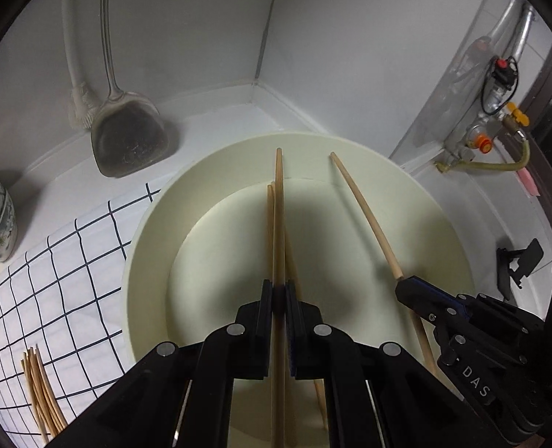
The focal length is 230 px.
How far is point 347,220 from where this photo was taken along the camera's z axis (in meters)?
0.229

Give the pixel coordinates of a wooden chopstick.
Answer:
(278, 219)

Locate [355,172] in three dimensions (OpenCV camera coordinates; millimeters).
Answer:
(87, -58, 233)

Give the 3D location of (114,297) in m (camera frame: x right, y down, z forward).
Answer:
(-0.153, 0.069, 0.164)

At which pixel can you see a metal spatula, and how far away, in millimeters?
(128, 143), 202 millimeters

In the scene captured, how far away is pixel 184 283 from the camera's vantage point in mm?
167

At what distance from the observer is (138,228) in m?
0.124

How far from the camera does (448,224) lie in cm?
18.6

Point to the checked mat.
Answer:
[59,278]

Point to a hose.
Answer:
(496, 166)

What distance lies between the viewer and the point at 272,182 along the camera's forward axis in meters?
0.232

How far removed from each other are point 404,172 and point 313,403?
0.776 feet

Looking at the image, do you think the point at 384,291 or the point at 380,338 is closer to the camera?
the point at 380,338

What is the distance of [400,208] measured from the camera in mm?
230

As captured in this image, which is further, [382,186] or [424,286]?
[382,186]

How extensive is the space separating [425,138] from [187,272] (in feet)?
1.113

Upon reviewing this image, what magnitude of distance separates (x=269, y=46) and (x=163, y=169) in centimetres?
25.3

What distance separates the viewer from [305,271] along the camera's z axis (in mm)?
192

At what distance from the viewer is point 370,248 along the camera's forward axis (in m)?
0.218

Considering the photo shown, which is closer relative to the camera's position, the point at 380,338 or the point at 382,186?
the point at 380,338

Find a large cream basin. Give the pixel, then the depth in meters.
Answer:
(161,219), 0.144 meters

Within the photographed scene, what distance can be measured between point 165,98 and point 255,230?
0.252m
